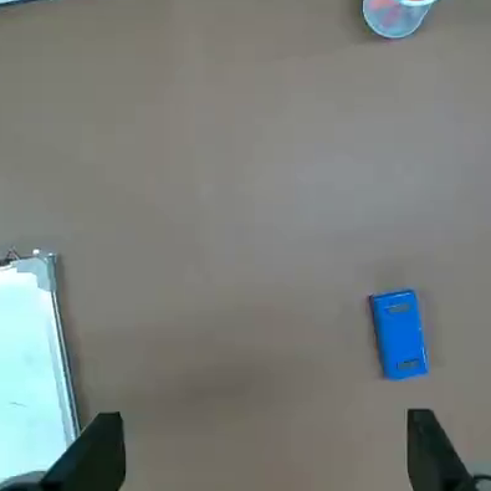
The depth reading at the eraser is 60.2 cm.
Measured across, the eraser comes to 6.0 cm.
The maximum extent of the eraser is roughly 11.2 cm.
